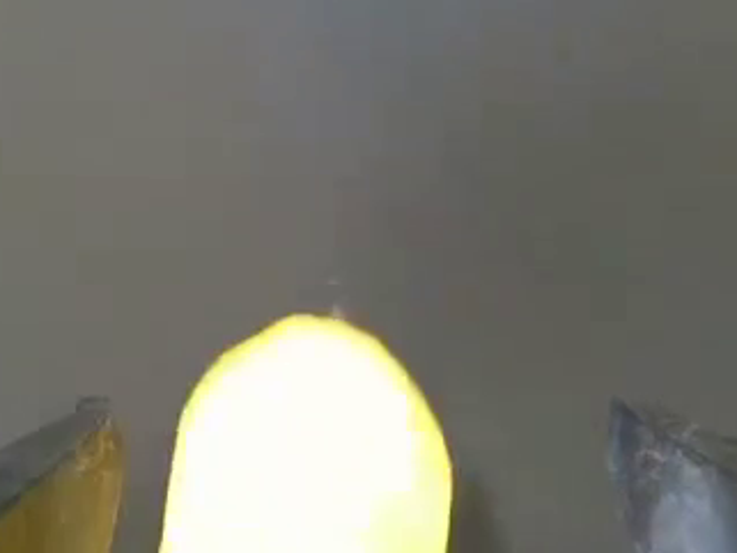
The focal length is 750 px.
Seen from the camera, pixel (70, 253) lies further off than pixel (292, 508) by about 6.0 cm.
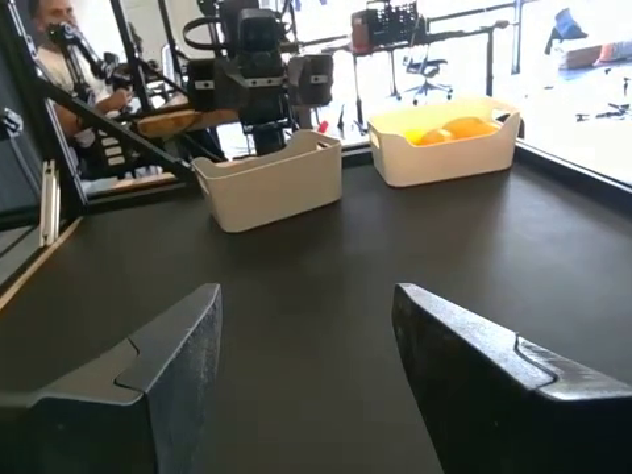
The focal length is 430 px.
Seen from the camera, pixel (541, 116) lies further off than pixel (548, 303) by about 329.0 cm.
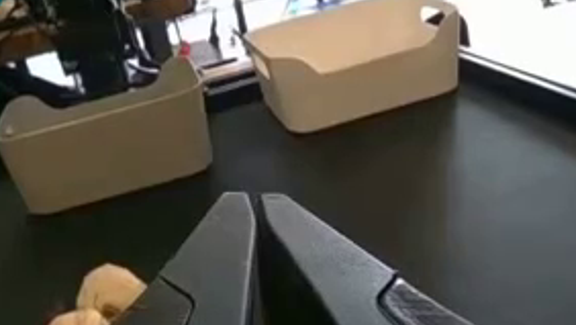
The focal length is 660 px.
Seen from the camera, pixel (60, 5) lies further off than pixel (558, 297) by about 25.7 cm.
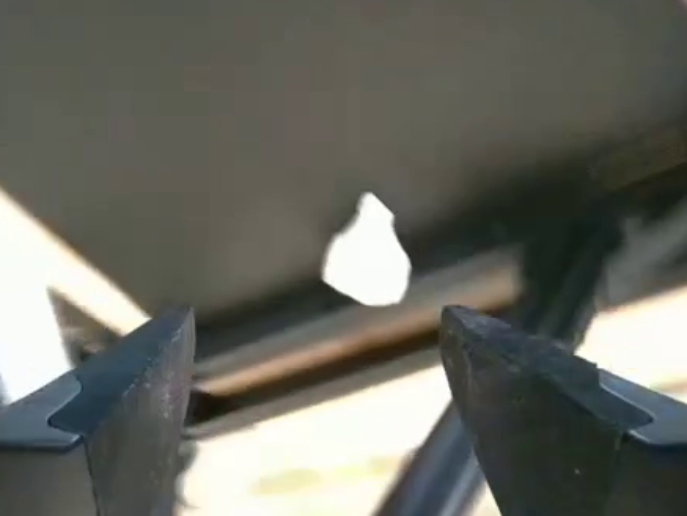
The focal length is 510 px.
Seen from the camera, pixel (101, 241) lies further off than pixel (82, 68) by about 6.4 cm.
